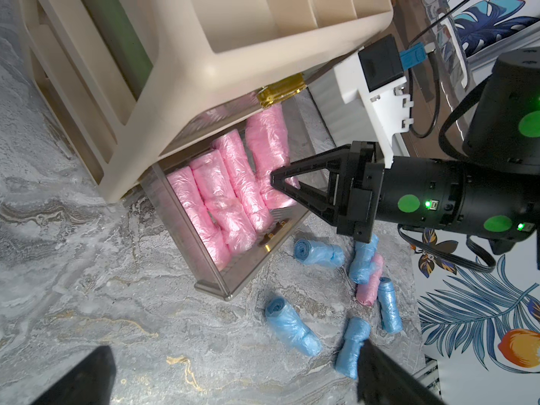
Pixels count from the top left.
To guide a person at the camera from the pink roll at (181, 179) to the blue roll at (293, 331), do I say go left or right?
Right
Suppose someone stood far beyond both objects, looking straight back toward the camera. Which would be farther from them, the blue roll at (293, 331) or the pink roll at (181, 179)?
The pink roll
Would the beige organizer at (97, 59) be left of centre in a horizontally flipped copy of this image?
No
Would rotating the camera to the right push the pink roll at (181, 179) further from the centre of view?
Yes
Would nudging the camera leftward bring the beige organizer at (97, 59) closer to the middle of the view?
Yes
